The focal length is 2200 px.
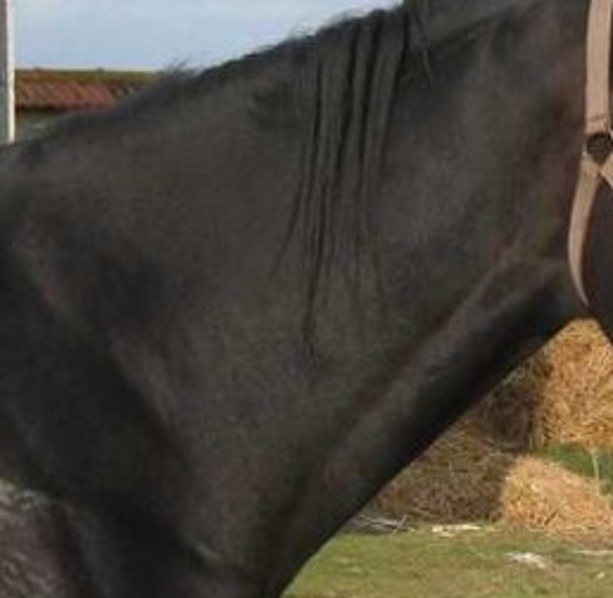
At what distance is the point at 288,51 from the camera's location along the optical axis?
3.64 meters

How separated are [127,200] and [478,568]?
10.1m

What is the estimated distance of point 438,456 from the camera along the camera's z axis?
16.2m

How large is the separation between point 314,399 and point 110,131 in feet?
1.86

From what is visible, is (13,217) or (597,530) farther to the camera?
(597,530)

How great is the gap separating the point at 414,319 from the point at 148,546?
569mm

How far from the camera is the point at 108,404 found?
3342mm

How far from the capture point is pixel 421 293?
348 cm

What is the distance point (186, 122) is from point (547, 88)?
23.5 inches

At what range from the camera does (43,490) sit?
3230 millimetres

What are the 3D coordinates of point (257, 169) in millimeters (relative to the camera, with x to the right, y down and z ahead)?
(-78, -208, 3540)

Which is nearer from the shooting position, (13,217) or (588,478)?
(13,217)

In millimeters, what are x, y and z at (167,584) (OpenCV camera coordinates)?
(-207, 426, 3265)

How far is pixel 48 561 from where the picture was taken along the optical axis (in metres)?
3.19

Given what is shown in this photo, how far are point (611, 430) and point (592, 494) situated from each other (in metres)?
1.40

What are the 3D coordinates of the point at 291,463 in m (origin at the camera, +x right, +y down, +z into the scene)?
(-0.02, 0.26, 3.44)

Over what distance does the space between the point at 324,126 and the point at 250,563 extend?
0.71 m

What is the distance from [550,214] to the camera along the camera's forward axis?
11.2ft

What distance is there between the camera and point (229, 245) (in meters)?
3.50

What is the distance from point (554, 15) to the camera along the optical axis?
3.47 metres
